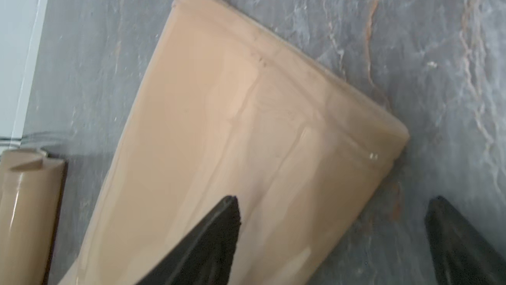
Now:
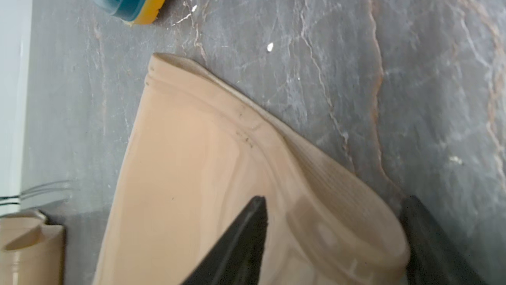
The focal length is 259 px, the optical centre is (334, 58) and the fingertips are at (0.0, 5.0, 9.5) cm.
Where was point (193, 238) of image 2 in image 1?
[200, 153]
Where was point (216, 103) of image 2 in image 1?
[234, 28]
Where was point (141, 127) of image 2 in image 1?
[163, 47]
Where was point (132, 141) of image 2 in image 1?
[152, 63]
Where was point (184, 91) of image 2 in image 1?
[207, 17]
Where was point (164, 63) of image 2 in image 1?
out of view
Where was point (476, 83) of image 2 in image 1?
[454, 0]
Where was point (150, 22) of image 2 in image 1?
out of view
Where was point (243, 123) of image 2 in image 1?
[257, 46]
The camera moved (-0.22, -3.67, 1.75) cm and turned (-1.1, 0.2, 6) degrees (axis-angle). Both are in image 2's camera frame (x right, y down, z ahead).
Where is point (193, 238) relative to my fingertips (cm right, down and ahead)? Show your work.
Match in image 1: (200, 153)
Lens distortion: small
With the camera's turn undone = (200, 153) rotated by (1.1, -0.2, -6) degrees = (210, 161)
Disparity in y = 161 - 238 = -77 px
Pixels from centre = 161 - 58 = 103 px
Depth = (focal length * move down - pixels from centre * move ahead) / disparity = (259 * (-3.67) - 103 * 1.75) / (-77) = (-950.53 - 180.25) / (-77) = -1130.78 / (-77) = 14.7 cm
Right of the camera ≈ -8.1 cm
Down from the camera ≈ 9.6 cm
Offset = (right, down, depth) - fingertips = (-8.1, 9.6, 14.7) - (0.0, 5.0, 9.5) = (-8.1, 4.6, 5.2) cm
Would closing now pinch that exact spot? no
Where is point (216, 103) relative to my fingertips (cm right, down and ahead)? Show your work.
Match in image 1: (234, 28)
Lens distortion: small, but non-square pixels can throw off triangulation
Estimated depth ≈ 15.1 cm
Right of the camera ≈ -6.9 cm
Down from the camera ≈ 2.4 cm
Offset = (right, down, depth) - fingertips = (-6.9, 2.4, 15.1) - (0.0, 5.0, 9.5) = (-6.9, -2.6, 5.6) cm
Would closing now pinch that exact spot? no
